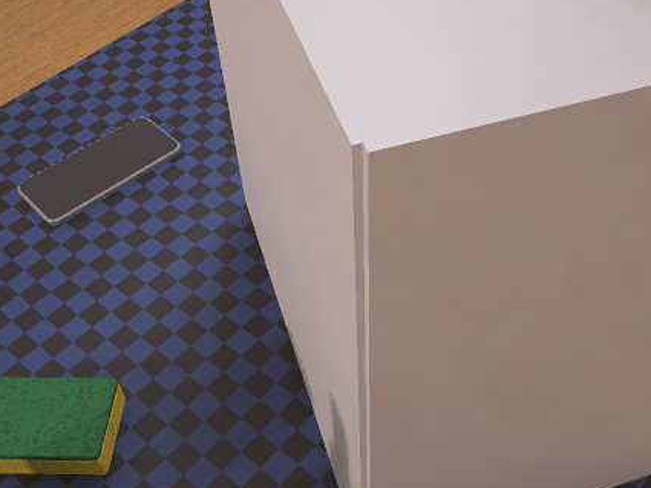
> How far does the camera sit from point (58,468), in inches? Format: JSON
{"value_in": 21.9}
> The sponge @ (45,426) is how far from the camera, in inches? Format: JSON
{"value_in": 22.0}
> What's the depth to point (276,184), in inches? Format: JSON
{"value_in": 17.8}
> Depth ordering question: point (304,317) in front of the phone @ (98,170) relative to the camera? Format: JSON
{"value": true}
